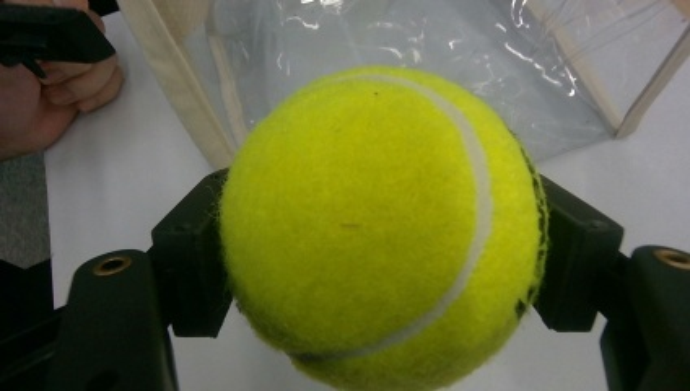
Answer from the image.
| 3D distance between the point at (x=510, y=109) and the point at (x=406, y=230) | 235 millimeters. |
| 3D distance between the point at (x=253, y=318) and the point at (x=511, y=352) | 189 millimeters. |
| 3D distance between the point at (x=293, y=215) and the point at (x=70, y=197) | 276 millimeters. |
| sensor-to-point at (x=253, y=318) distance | 70 millimeters. |
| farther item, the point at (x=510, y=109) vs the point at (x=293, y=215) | The point at (x=510, y=109). |
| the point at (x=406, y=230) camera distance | 61 millimeters. |
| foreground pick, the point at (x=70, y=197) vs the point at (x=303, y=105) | The point at (x=303, y=105). |
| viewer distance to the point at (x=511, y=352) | 204 millimeters. |
